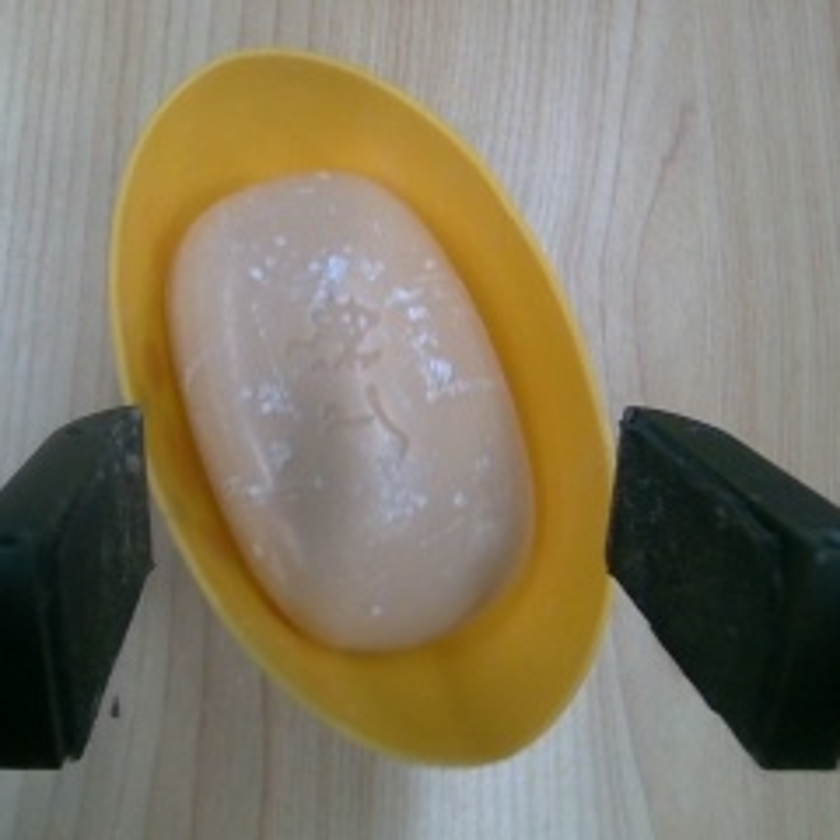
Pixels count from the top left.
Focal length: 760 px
Operator: Is the pale peach oval soap bar at (344,386) more than 0.03 m in width?
Robot: yes
Operator: How much does the pale peach oval soap bar at (344,386) measure along its longest side?
Robot: Around 0.087 m, longest side.
Operator: How far away from the viewer does the pale peach oval soap bar at (344,386) sit?
Robot: Estimated at 0.131 m.
